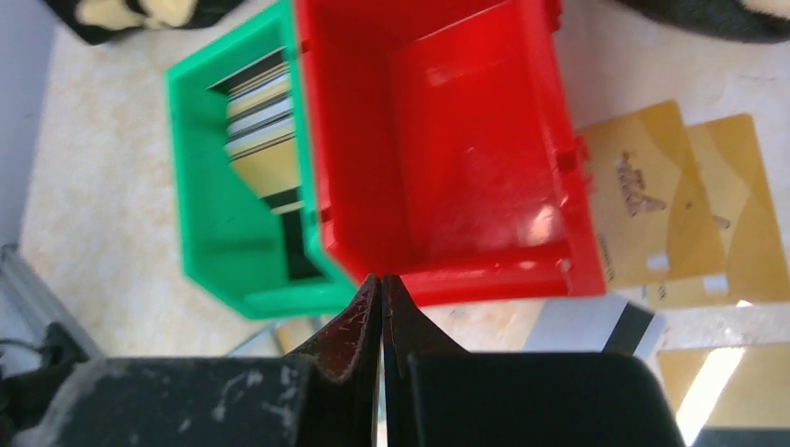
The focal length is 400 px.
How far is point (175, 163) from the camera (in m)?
0.264
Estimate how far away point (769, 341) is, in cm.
17.5
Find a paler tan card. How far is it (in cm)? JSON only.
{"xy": [660, 242], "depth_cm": 19.5}
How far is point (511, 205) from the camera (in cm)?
23.1
